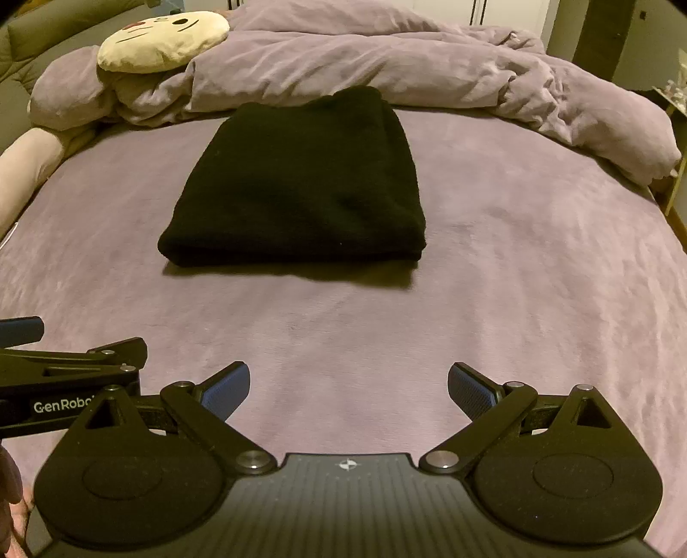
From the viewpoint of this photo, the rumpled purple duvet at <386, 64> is 47.2 centimetres away.
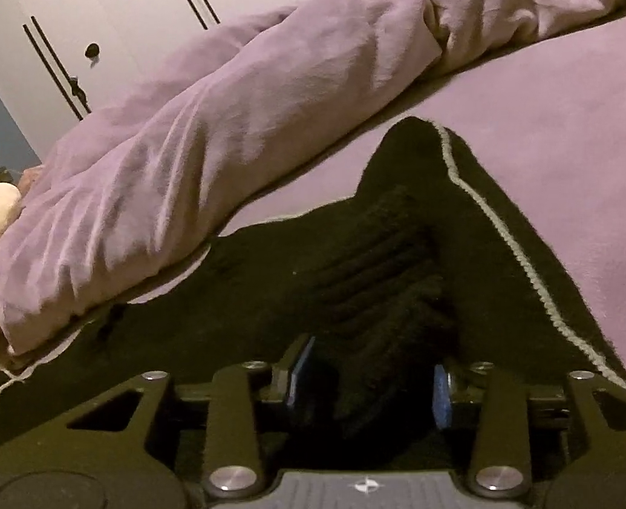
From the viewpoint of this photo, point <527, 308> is 12.7 centimetres away.
